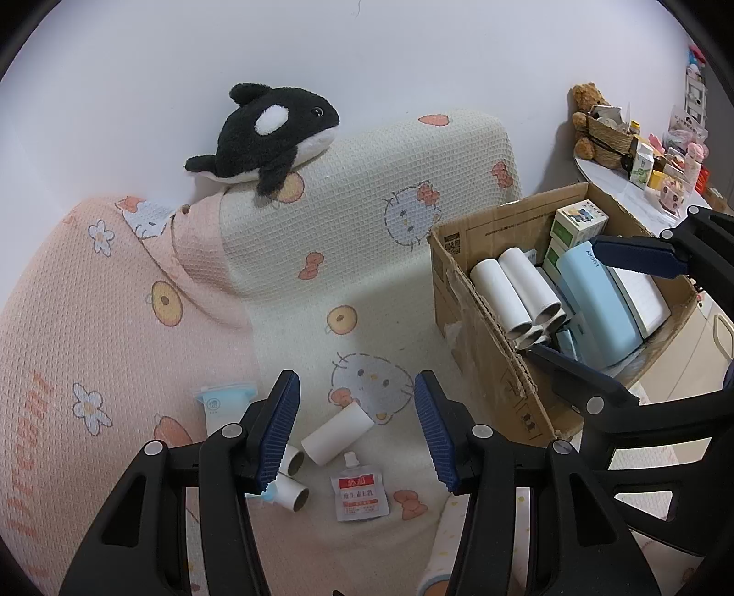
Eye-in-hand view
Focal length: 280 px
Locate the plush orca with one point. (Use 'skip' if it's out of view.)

(x=271, y=133)

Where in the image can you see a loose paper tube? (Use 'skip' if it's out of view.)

(x=337, y=432)

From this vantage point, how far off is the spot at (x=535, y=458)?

roughly 2.5in

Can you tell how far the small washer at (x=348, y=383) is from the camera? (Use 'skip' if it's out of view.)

skip

